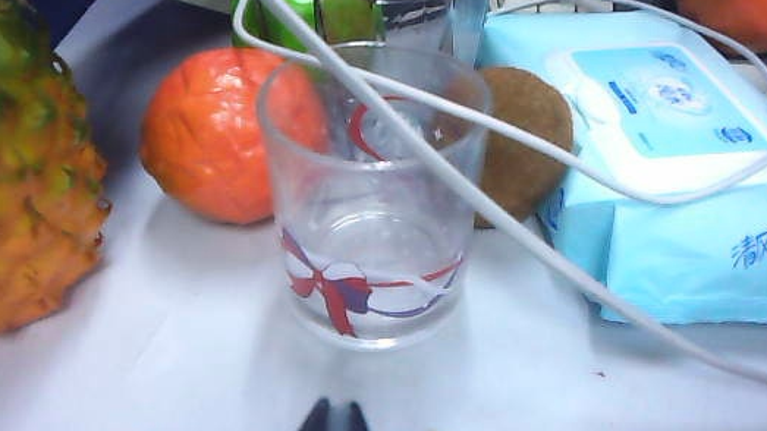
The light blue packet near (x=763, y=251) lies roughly 8.1 inches from the fingertips.
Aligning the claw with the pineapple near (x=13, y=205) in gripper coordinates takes 4.7 inches to the left and 1.8 inches down.
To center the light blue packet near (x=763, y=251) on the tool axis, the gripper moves 5.5 inches to the right and 2.9 inches down.
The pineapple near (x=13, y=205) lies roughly 6.8 inches from the fingertips.
